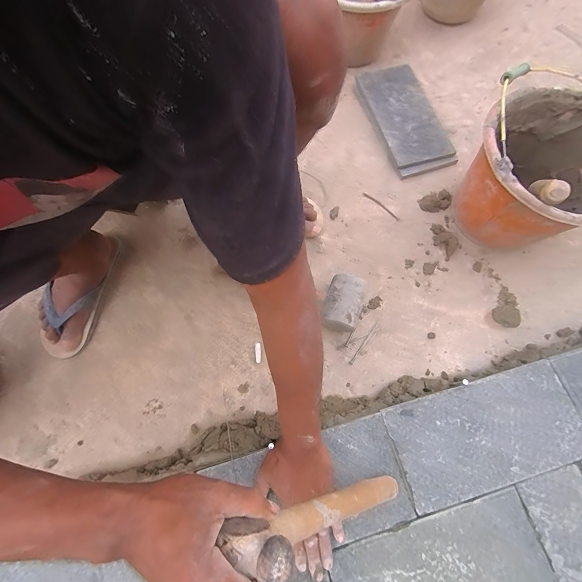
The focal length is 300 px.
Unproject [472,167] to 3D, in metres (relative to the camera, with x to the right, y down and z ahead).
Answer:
(0.351, -0.239, 0.573)

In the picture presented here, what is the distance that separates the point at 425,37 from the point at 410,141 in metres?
0.45

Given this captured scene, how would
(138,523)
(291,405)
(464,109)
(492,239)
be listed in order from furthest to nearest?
1. (464,109)
2. (492,239)
3. (291,405)
4. (138,523)

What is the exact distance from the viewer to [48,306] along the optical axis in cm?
55.6

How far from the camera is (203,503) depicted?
0.23 m

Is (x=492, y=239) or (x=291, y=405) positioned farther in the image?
(x=492, y=239)

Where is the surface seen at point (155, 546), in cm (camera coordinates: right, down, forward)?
(-9.8, 18.5, 21.4)

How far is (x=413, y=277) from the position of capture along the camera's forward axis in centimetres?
63.3

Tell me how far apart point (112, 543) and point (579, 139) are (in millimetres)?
915

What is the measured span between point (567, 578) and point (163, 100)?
28.39 inches

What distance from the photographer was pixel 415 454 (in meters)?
0.46

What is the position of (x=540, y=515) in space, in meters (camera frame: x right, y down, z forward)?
(0.368, 0.330, 0.436)

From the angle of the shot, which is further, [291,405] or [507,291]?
[507,291]

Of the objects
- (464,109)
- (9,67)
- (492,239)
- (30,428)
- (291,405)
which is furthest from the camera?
(464,109)

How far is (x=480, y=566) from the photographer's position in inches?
16.48

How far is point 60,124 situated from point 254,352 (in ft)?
1.51

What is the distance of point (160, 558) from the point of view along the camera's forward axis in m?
0.21

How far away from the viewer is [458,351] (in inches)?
22.75

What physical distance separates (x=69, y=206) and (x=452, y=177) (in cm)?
76.8

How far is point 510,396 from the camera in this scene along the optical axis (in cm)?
48.7

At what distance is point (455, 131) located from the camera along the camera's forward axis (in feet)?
2.53

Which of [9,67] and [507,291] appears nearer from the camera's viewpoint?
[9,67]

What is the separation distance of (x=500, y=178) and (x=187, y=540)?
2.024ft
